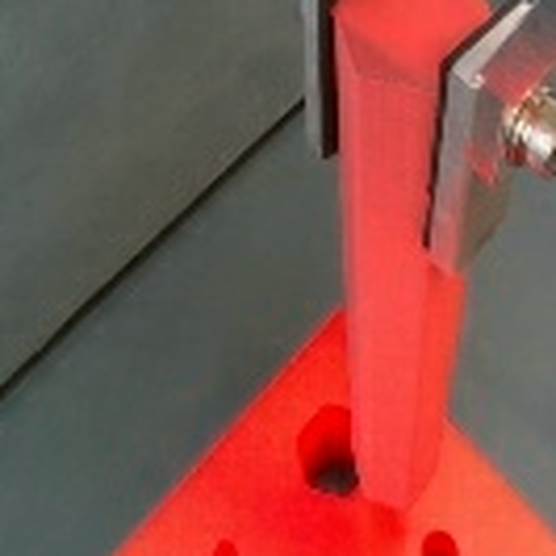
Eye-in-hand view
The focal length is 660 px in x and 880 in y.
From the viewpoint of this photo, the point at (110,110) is 39.7cm away.
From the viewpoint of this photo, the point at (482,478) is 27.8cm away.
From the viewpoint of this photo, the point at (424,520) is 27.4cm away.
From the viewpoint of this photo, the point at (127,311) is 40.0cm away.
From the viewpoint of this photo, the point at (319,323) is 38.1cm away.
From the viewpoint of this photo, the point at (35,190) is 38.0cm away.
